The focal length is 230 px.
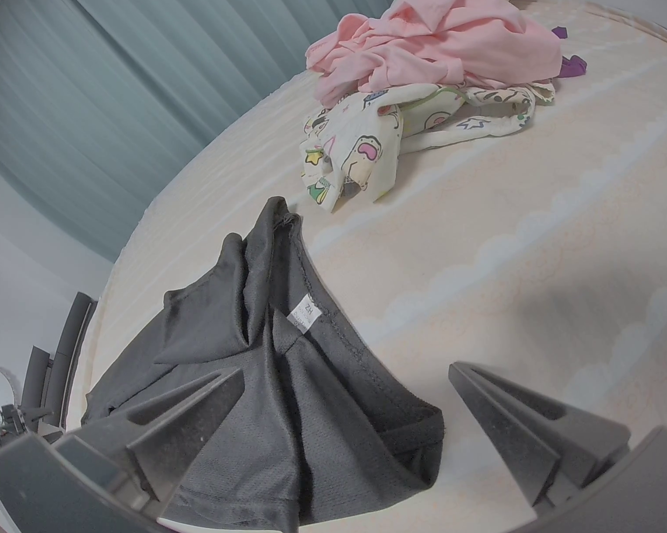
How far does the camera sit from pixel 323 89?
224 millimetres

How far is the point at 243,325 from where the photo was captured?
0.146m

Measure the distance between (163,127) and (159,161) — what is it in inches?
9.93

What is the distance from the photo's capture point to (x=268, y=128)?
45.7 centimetres

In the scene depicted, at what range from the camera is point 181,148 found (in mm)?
1237

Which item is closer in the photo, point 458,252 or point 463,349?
point 463,349

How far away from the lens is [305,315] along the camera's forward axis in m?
0.148

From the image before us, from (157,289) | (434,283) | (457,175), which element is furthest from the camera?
(157,289)

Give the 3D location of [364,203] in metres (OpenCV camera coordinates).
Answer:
(0.024, -0.048, 0.170)

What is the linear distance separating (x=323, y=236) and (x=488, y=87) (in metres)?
0.187

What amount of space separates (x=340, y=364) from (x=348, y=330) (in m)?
0.019

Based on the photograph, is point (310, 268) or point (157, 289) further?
point (157, 289)

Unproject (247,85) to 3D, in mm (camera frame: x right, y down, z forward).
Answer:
(-515, -1054, 1053)

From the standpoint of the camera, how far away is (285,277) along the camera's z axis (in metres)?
0.169

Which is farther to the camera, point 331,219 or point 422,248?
point 331,219

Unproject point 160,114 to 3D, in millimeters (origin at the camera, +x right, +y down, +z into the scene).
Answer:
(-1093, -933, 1033)

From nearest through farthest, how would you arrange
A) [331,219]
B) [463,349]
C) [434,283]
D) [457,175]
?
[463,349] → [434,283] → [457,175] → [331,219]

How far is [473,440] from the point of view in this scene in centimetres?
7.0

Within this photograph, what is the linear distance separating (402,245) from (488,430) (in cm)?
10.5

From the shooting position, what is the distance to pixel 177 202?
601 millimetres

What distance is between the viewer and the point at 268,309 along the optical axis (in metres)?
0.149

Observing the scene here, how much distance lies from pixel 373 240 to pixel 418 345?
0.074 m

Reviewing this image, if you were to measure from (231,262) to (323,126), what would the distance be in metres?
0.144
